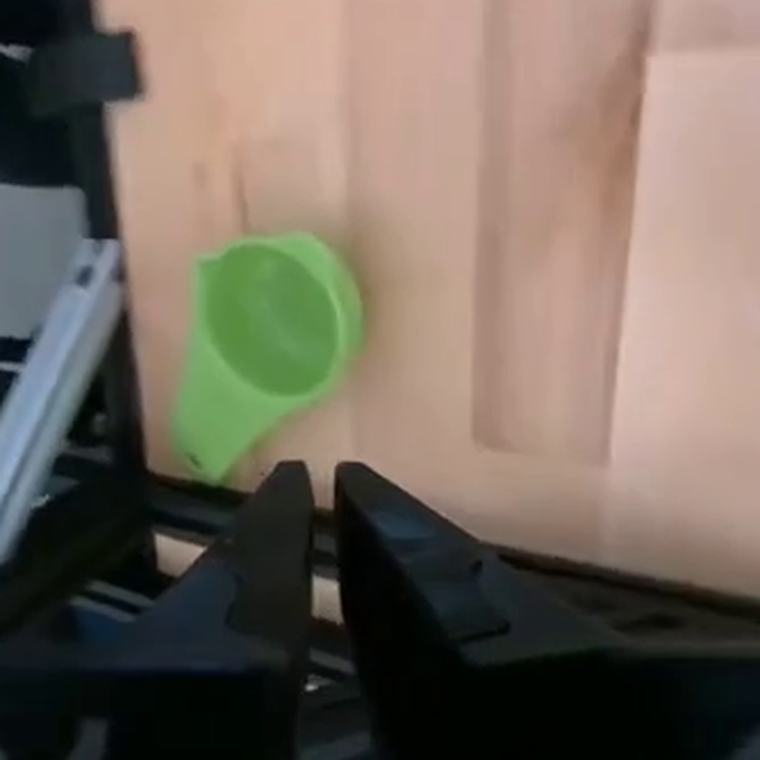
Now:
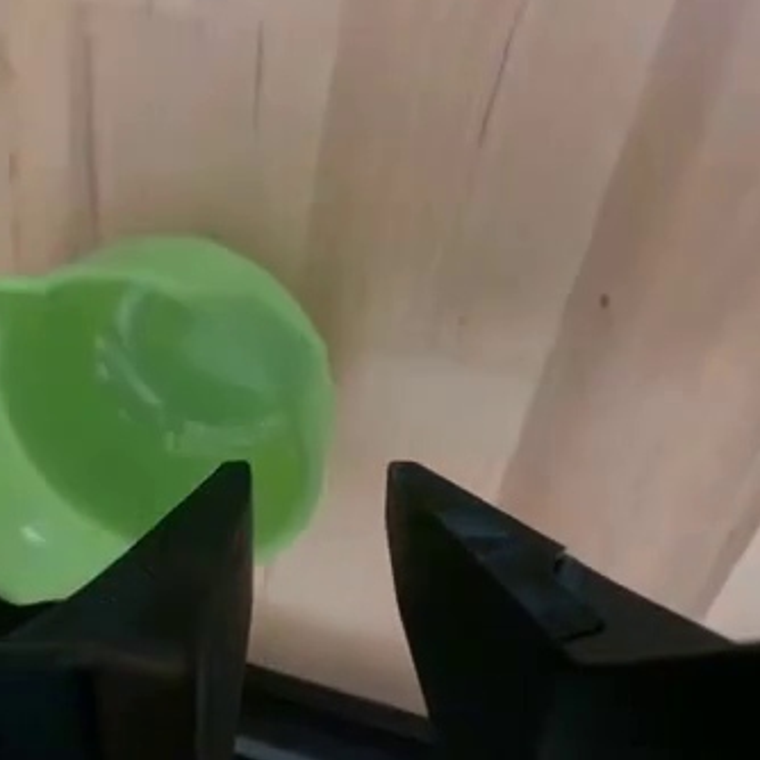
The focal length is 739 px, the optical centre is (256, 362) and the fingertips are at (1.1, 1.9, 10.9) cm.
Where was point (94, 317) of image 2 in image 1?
[249, 281]
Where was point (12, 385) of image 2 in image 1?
[210, 313]
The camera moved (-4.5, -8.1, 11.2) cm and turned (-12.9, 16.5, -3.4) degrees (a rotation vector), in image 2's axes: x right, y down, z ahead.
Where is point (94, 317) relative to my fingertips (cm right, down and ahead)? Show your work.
Match in image 1: (249, 281)
Lens distortion: small
With the camera's turn undone = (249, 281) rotated by (12.9, -16.5, 3.4) degrees = (33, 89)
Disparity in y = 89 - 317 = -228 px
Pixels from centre = 89 - 362 = -273 px
Depth = (focal length * move down - pixels from centre * move ahead) / disparity = (739 * (-8.1) - (-273) * 11.2) / (-228) = (-5985.9 - (-3057.6)) / (-228) = -2928.3 / (-228) = 12.8 cm
Right of the camera = (x - centre x) * depth / focal length = (94 - 256) * 12.8 / 739 = -2.8 cm
Down from the camera = (y - centre y) * depth / focal length = (317 - 362) * 12.8 / 739 = -0.8 cm
Offset = (right, down, depth) - fingertips = (-2.8, -0.8, 12.8) - (1.1, 1.9, 10.9) = (-3.9, -2.7, 1.9) cm
Between the fingers? no
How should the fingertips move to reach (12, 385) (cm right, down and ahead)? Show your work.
Match in image 1: (210, 313)
Lens distortion: small
With the camera's turn undone = (210, 313) rotated by (12.9, -16.5, 3.4) degrees = (-13, 121)
Disparity in y = 121 - 385 = -264 px
Pixels from centre = 121 - 362 = -241 px
Depth = (focal length * move down - pixels from centre * move ahead) / disparity = (739 * (-8.1) - (-241) * 11.2) / (-264) = (-5985.9 - (-2699.2)) / (-264) = -3286.7 / (-264) = 12.4 cm
Right of the camera = (x - centre x) * depth / focal length = (12 - 256) * 12.4 / 739 = -4.1 cm
Down from the camera = (y - centre y) * depth / focal length = (385 - 362) * 12.4 / 739 = 0.4 cm
Offset = (right, down, depth) - fingertips = (-4.1, 0.4, 12.4) - (1.1, 1.9, 10.9) = (-5.2, -1.5, 1.5) cm
Between the fingers? no
